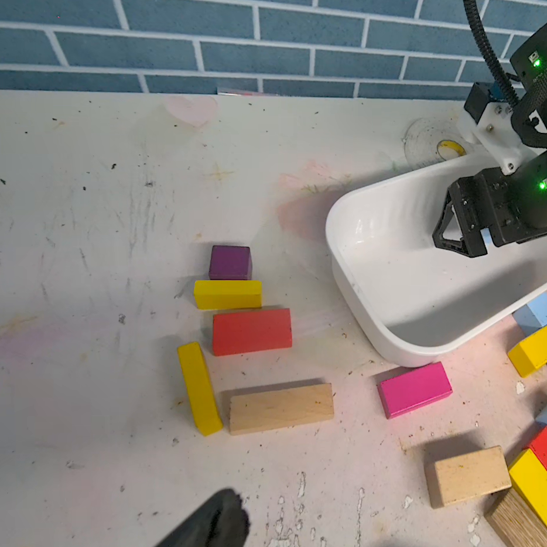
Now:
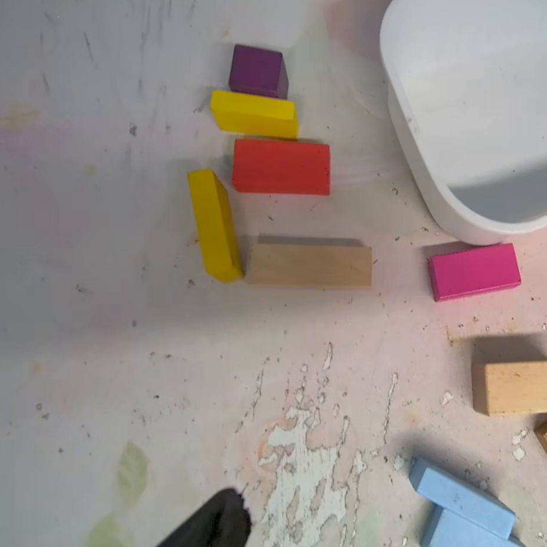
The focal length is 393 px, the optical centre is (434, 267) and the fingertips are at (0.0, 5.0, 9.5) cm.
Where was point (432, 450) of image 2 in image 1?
out of view
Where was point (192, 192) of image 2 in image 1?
[181, 363]
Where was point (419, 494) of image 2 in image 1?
out of view
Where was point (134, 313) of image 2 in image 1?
[122, 478]
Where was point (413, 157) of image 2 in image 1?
[356, 308]
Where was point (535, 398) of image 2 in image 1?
[478, 483]
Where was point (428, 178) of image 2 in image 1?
[370, 322]
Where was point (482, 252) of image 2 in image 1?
[419, 372]
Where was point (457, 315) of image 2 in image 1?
[406, 427]
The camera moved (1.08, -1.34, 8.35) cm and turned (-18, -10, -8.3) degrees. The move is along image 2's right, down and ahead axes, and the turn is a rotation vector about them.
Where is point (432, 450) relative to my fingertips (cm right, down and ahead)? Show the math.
Match in image 1: out of view, so can't triangulate
Depth: about 25.3 cm
Right of the camera: about -0.1 cm
Down from the camera: about 10.9 cm
From the fingertips = (right, down, depth) - fingertips = (-0.1, 10.9, 25.3) - (0.0, 5.0, 9.5) = (-0.1, 5.9, 15.8) cm
Between the fingers? no
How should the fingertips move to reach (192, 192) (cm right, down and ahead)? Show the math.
Match in image 1: (181, 363)
Lens distortion: small
With the camera's turn undone = (181, 363) rotated by (18, 10, 8.3) degrees = (270, 206)
Shift in x = 270 - 192 = 78 px
Pixels from centre = 270 - 434 = -164 px
Depth = (focal length * move right - pixels from centre * move ahead) / shift = (393 * 1.08 - (-164) * 8.35) / 78 = (424.44 - (-1369.4)) / 78 = 1793.84 / 78 = 23.0 cm
Right of the camera: about -14.1 cm
Down from the camera: about -4.1 cm
From the fingertips = (right, down, depth) - fingertips = (-14.1, -4.1, 23.0) - (0.0, 5.0, 9.5) = (-14.1, -9.1, 13.5) cm
Between the fingers? no
